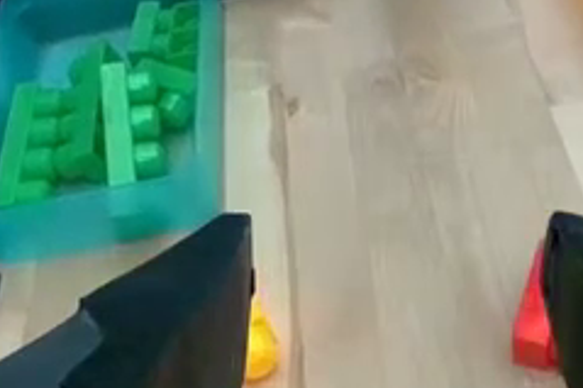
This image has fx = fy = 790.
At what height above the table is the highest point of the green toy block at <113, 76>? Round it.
3in

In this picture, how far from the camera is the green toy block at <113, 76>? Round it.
22in

